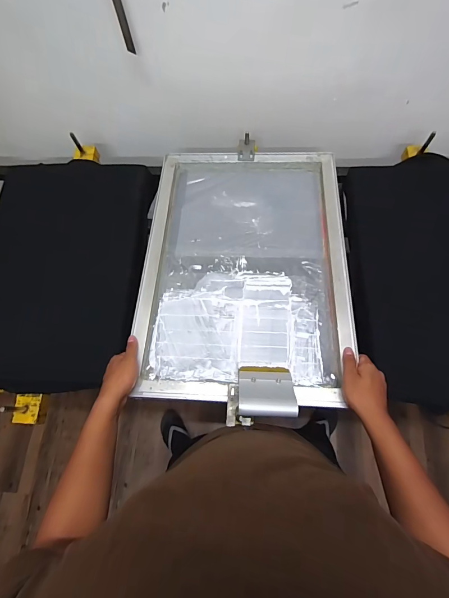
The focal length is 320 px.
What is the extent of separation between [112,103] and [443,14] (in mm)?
882

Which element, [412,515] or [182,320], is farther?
[182,320]

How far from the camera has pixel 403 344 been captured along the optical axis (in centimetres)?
104.0

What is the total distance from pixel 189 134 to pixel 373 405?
0.94 m

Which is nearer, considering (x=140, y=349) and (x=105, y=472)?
(x=105, y=472)

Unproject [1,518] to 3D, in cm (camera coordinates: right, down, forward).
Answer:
(-97.9, 96.7, 141.2)

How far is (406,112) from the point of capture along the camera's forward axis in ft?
3.01

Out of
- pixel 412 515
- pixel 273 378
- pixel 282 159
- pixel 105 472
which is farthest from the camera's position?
pixel 282 159

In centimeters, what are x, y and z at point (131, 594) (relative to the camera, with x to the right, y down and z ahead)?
(-6.5, 20.6, 22.4)

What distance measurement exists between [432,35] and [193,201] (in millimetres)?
709

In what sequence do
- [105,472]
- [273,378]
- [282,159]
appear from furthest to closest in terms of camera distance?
[282,159] > [273,378] > [105,472]

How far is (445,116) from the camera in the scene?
0.93 meters

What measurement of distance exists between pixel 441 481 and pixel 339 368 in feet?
3.95

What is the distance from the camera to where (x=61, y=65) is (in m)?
0.92

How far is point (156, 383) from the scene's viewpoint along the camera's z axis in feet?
2.09

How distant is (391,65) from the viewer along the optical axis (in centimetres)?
84.2

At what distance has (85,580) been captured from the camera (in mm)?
241

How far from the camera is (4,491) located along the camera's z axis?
4.656 ft

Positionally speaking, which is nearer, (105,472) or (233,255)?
(105,472)

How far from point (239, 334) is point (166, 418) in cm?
95.6

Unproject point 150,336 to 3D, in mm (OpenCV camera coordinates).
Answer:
(-161, 81, 693)

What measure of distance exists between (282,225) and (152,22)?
0.56 metres

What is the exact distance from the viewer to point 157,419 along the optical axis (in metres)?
1.51
